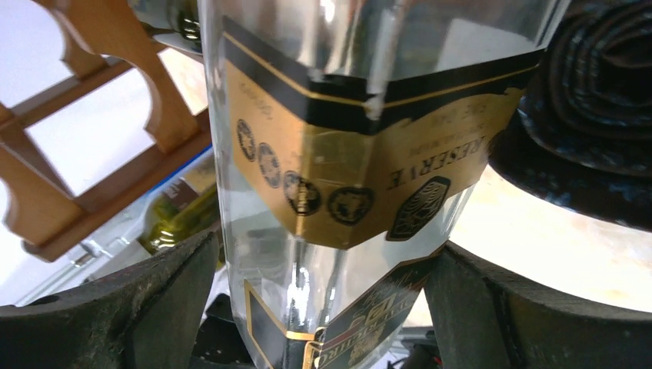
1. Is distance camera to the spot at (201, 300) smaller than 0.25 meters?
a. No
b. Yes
b
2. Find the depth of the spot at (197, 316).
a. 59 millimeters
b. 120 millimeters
b
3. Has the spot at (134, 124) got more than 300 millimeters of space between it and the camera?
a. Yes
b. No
a
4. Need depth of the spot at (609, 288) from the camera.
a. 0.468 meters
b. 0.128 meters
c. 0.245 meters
c
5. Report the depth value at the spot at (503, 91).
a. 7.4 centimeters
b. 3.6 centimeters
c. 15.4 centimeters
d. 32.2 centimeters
a
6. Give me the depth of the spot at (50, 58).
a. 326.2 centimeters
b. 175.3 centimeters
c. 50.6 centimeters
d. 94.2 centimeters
c
